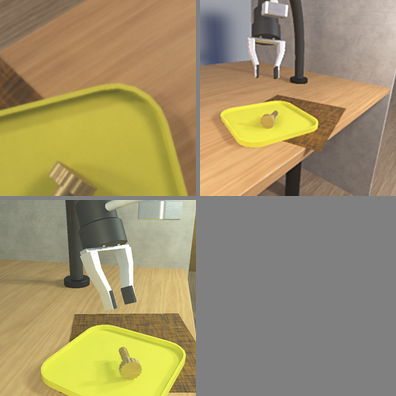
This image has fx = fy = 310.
From the look of it, the point at <43, 88> is 0.271 metres from the camera.
The picture puts the point at <64, 101> at a depth of 0.267 metres.
The camera's distance to the point at <184, 93> comes out to 0.283 metres.
From where the picture was taken, the point at <170, 179> is about 0.267 metres away.
